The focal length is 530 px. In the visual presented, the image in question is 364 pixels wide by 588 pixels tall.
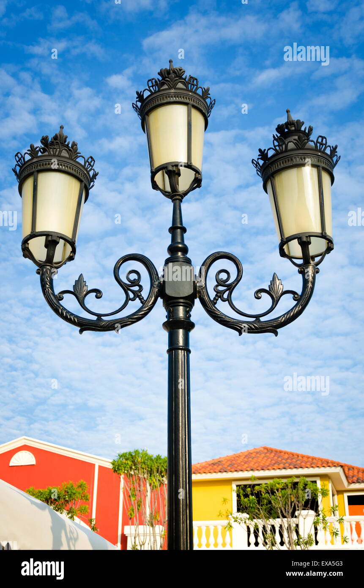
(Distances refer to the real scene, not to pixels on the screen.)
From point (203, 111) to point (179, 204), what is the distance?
526 mm

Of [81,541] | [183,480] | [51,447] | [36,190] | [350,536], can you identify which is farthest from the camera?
[51,447]

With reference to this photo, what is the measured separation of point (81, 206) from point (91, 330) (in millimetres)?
735

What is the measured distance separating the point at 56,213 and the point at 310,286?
128 centimetres

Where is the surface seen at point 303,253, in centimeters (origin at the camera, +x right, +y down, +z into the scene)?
(61, -20, 265)

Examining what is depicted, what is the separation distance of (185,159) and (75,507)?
49.6 feet

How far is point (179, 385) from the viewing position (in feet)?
6.95

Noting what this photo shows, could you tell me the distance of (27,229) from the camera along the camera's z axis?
8.43 feet

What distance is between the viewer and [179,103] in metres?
2.62

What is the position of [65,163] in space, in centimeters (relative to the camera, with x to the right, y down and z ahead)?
(-58, -65, 264)

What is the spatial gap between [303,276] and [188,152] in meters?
0.83

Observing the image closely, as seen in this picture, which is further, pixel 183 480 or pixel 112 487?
pixel 112 487

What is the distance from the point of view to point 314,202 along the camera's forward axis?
2637mm

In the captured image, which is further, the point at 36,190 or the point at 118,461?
the point at 118,461

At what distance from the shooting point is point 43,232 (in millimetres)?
2496

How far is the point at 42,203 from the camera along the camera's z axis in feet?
8.40

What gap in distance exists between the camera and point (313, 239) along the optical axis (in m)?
2.88

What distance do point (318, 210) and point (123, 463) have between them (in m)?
13.3

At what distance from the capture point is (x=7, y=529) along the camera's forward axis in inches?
133

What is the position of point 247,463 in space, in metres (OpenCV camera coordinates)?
(1.85, 4.76, 14.89)

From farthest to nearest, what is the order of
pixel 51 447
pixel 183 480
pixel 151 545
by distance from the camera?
pixel 51 447, pixel 151 545, pixel 183 480

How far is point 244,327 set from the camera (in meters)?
2.40
